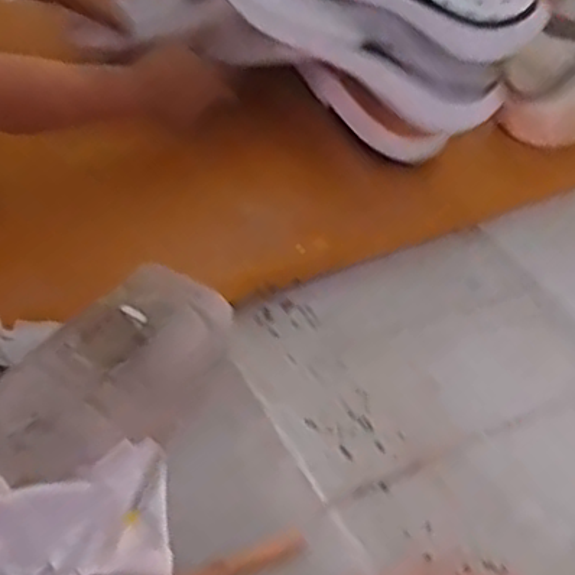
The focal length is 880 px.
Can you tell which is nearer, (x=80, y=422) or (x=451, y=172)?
(x=80, y=422)

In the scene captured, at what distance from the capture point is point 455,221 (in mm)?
896

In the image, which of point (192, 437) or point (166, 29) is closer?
point (192, 437)

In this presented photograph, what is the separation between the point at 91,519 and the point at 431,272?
15.16 inches

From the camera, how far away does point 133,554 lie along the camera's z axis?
1.878 ft

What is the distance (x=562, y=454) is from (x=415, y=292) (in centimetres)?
19.9

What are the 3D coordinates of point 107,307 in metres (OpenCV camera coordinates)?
(-0.136, 0.014, 0.674)

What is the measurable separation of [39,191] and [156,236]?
0.369 feet

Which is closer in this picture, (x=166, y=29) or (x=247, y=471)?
(x=247, y=471)

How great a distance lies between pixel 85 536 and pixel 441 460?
0.27m

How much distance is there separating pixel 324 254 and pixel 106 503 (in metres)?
0.33

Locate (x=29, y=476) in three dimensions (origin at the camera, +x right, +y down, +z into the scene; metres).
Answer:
(-0.170, 0.124, 0.594)

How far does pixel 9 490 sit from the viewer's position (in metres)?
0.57

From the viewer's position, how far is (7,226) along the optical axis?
784mm

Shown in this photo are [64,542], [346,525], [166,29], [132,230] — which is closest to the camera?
[64,542]

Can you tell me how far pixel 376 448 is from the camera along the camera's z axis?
68.4 centimetres

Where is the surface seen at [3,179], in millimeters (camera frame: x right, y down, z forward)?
(-251, -96, 787)

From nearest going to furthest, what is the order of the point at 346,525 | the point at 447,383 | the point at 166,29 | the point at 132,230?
the point at 346,525, the point at 447,383, the point at 132,230, the point at 166,29

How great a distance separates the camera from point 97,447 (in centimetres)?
61.5

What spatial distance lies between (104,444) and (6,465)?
6.5cm

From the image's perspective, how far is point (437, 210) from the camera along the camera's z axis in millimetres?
896

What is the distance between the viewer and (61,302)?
2.564 ft

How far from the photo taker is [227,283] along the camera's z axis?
79.0cm
